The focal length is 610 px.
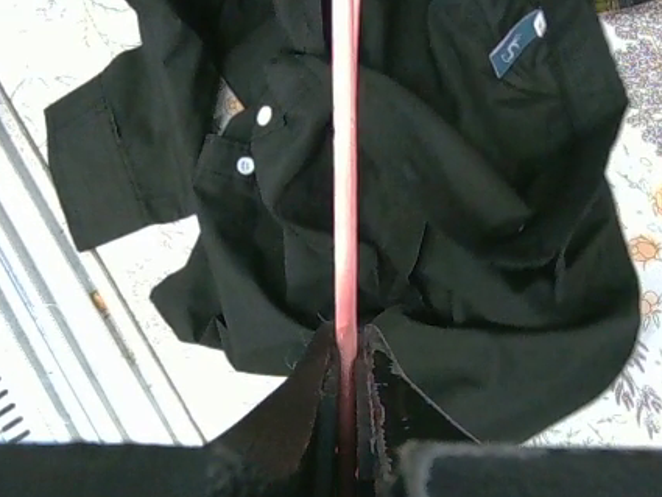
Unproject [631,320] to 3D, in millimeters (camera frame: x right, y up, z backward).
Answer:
(183, -44, -362)

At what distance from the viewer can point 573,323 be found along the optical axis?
0.350 metres

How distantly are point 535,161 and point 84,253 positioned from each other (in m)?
0.314

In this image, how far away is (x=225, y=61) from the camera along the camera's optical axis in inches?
16.58

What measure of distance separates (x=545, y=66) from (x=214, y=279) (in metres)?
0.240

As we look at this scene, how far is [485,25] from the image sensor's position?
1.035ft

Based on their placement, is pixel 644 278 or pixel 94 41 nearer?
pixel 644 278

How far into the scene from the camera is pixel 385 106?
0.294m

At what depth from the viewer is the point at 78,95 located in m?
0.450

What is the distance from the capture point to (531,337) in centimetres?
33.7

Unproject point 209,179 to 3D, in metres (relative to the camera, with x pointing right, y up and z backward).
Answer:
(-0.078, 0.044, -0.397)

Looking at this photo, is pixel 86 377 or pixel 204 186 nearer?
pixel 204 186

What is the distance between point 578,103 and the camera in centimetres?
34.9

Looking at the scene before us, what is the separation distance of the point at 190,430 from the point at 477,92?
28.8 centimetres

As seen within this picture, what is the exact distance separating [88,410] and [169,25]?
0.865 ft

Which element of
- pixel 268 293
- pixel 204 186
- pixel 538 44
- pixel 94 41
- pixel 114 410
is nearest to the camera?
pixel 538 44

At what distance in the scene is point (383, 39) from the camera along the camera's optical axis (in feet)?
1.013

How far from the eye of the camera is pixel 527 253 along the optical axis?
30.9 centimetres

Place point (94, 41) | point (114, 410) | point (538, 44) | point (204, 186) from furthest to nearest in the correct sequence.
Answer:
point (94, 41) → point (114, 410) → point (204, 186) → point (538, 44)

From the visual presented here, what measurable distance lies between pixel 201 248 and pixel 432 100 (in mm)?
181

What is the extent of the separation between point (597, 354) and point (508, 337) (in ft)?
0.216

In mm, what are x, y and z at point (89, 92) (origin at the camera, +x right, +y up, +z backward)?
(-175, 113, -448)
